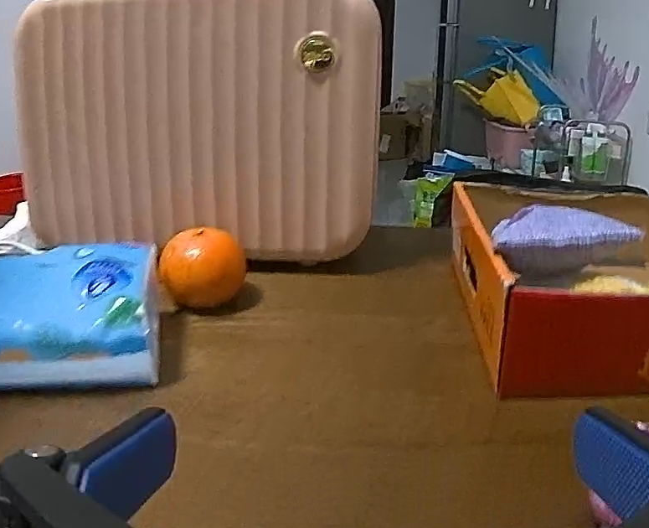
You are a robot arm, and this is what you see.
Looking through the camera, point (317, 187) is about 49.3 centimetres away.
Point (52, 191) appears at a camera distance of 50.1 centimetres.
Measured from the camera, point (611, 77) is 211.0 centimetres away.
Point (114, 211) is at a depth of 50.6 centimetres.
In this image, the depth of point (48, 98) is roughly 47.2 centimetres.
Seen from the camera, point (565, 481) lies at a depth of 28.2 centimetres.
